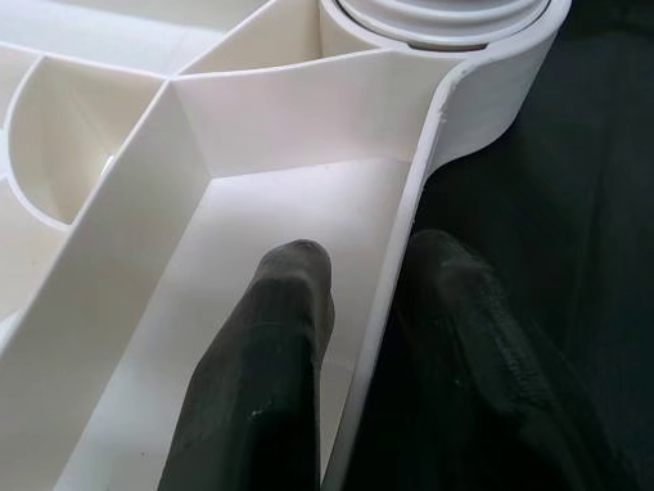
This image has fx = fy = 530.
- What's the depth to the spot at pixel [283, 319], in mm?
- Around 68 mm.
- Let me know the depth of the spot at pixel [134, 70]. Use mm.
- The depth is 144 mm.
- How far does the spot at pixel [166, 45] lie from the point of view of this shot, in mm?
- Around 208 mm.
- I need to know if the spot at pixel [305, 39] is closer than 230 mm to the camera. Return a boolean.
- true
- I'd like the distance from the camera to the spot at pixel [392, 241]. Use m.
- Estimated at 0.088 m.
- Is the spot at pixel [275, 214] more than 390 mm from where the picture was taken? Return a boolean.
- false
